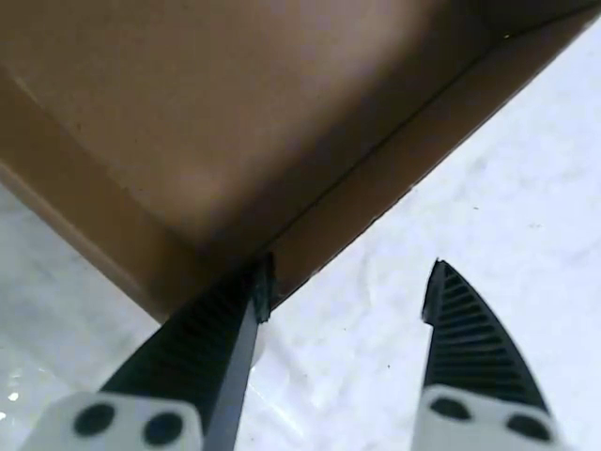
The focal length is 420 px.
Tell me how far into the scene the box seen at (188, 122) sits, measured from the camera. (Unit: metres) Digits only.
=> 0.155
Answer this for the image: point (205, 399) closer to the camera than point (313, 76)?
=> Yes.
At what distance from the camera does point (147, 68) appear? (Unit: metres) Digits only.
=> 0.150
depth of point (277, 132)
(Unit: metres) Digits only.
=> 0.160
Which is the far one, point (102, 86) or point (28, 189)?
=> point (102, 86)
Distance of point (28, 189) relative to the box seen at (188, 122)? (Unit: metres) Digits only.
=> 0.060
